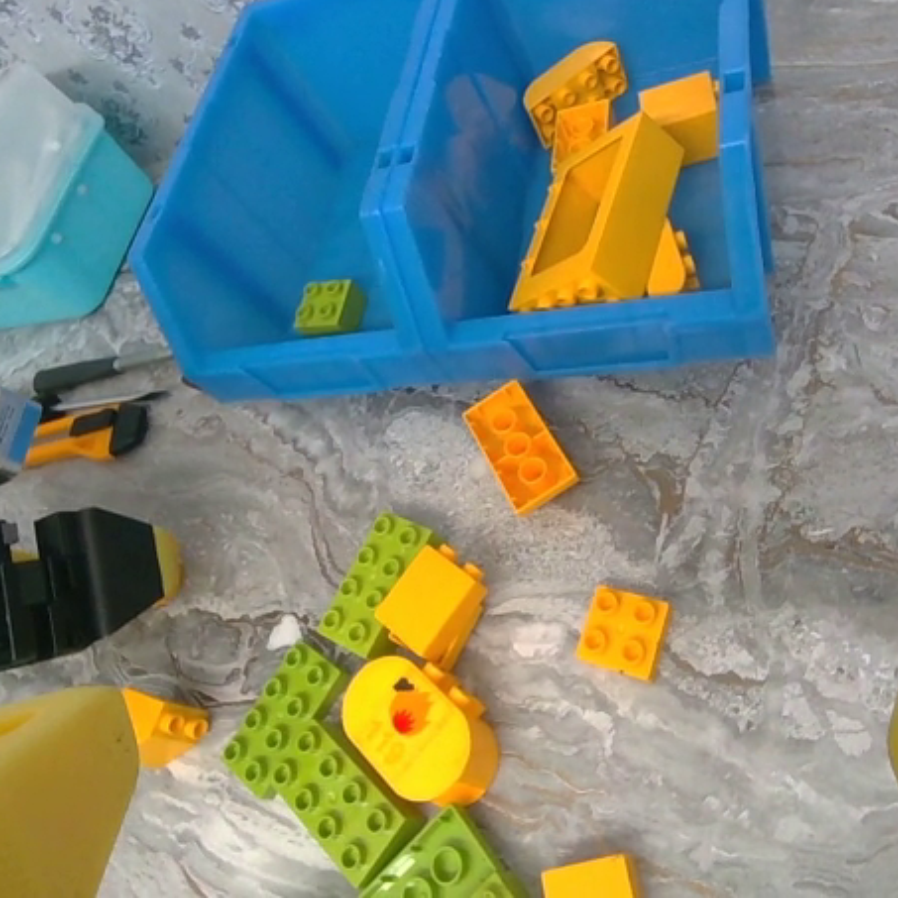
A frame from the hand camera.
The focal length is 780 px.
The small orange square lies roughly 9.0 inches from the fingertips.
Relative to my fingers, the green brick at column 328, row 304 is on my left.
The fingertips would draw level with the green brick at column 328, row 304 after a forward move of 14.5 inches.
Along the tool axis, the orange two-by-four brick at column 520, row 445 sits beyond the tool tip by 10.1 inches.
